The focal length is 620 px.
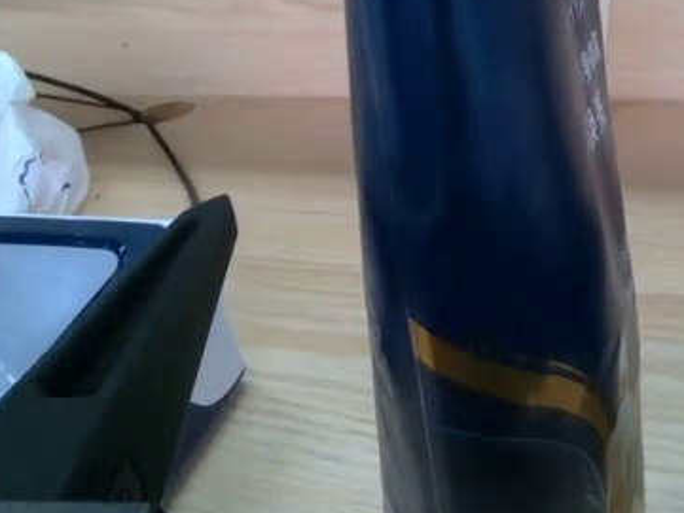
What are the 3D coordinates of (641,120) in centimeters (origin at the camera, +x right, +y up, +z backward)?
(19.2, 8.8, -37.3)

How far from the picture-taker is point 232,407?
0.239m

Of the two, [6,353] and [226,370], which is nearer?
[6,353]

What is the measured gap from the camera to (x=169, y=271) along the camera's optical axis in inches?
4.01

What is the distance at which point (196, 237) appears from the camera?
111 mm

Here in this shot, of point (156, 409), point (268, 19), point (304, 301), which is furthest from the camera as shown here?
point (268, 19)

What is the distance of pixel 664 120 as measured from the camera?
36.7 cm

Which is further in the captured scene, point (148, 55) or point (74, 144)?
point (148, 55)

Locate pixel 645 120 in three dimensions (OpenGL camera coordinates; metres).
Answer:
(0.194, 0.088, -0.372)

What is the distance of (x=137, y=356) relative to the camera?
8.6 centimetres

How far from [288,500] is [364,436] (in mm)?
32

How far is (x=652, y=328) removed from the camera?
226 mm

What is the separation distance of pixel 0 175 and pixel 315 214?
6.00 inches

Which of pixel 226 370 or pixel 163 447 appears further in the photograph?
pixel 226 370

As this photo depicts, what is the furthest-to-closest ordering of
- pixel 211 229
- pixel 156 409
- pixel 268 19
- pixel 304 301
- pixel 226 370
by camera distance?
1. pixel 268 19
2. pixel 304 301
3. pixel 226 370
4. pixel 211 229
5. pixel 156 409

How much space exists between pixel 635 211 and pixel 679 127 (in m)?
0.106

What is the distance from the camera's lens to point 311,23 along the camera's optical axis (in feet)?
1.575

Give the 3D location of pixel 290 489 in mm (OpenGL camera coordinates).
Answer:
(-16, -74, -203)

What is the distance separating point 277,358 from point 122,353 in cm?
17.1

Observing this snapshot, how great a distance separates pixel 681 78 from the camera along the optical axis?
1.288 ft

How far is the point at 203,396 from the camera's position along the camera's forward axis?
0.215 m

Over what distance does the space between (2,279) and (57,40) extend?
0.459 meters

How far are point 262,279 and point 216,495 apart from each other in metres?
0.117
